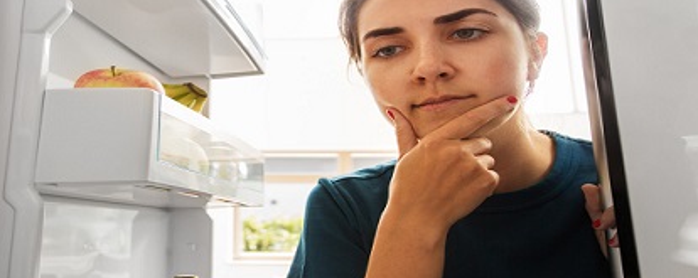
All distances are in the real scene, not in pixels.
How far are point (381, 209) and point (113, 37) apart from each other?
2.24ft

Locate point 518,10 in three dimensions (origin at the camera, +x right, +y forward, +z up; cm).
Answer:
(26, 95, 20)

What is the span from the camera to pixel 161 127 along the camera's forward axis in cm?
79

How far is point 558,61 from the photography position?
2.84m

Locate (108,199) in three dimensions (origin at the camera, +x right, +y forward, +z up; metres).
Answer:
(-0.48, 1.07, -0.12)

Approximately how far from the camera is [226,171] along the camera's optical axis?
1.14 meters

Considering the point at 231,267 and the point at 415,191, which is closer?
the point at 415,191

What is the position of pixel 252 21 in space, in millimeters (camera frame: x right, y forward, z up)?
(-233, 1319, 279)

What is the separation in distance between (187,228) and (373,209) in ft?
1.88

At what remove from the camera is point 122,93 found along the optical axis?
2.51 feet

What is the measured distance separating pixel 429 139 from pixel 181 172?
1.28 feet

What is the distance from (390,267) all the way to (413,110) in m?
0.26

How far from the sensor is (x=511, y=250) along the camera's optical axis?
0.92 meters

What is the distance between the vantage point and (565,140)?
112cm

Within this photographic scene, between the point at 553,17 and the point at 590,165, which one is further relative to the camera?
the point at 553,17

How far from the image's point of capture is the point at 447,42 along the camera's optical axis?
0.88m

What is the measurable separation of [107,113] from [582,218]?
0.74 metres

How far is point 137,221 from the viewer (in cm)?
122

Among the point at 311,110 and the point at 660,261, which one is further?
the point at 311,110

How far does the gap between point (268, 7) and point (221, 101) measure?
0.77 m

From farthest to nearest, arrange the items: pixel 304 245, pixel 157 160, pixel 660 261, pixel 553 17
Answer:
1. pixel 553 17
2. pixel 304 245
3. pixel 157 160
4. pixel 660 261

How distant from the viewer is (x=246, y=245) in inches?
134

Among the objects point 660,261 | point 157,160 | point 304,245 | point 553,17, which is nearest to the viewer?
point 660,261
